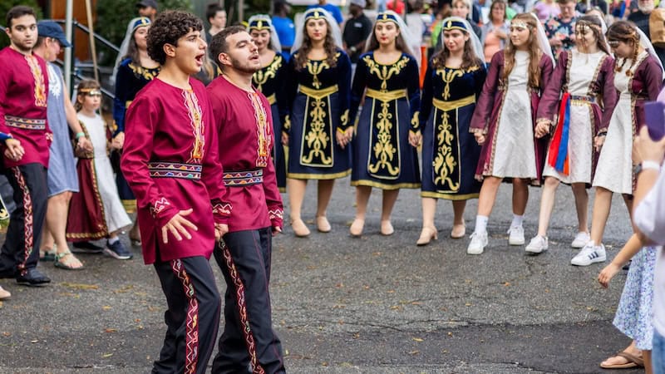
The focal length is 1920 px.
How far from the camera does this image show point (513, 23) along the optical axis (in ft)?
51.9

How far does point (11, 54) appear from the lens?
1341cm

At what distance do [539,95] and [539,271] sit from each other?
2027 mm

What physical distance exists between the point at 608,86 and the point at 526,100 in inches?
49.8

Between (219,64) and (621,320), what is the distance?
8.07 ft

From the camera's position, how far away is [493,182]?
52.6 feet

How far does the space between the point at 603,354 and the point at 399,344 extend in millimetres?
1207

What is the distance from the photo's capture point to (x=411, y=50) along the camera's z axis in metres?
16.9

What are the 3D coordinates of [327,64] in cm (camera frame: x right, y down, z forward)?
(-5, -108, 1690)

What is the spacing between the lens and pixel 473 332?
11.8 m

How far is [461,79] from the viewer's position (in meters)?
16.3

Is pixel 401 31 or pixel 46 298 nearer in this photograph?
pixel 46 298

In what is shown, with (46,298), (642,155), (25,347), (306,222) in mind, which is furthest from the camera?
(306,222)

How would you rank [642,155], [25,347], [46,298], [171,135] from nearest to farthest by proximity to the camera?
[642,155]
[171,135]
[25,347]
[46,298]

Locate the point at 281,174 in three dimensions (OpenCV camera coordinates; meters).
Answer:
(-0.47, -0.11, 17.70)

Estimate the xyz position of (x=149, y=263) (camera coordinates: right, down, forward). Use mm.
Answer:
(-850, 353, 8918)

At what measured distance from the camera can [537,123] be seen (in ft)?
51.3

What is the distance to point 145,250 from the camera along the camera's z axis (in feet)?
28.9

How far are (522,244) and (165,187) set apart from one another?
785 cm

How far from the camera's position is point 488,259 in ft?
50.1

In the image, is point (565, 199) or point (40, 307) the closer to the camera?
point (40, 307)

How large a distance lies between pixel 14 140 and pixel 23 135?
54 cm

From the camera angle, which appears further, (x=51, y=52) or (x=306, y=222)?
(x=306, y=222)
